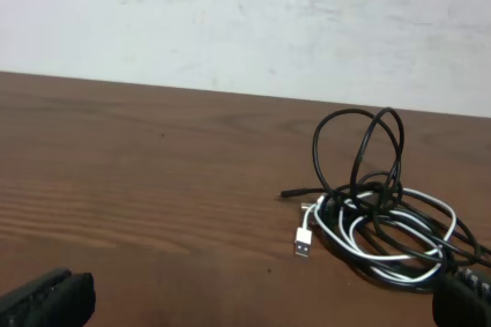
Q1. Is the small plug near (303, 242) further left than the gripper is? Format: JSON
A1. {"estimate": false}

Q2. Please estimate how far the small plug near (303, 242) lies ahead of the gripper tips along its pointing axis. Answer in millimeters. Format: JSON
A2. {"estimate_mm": 192}

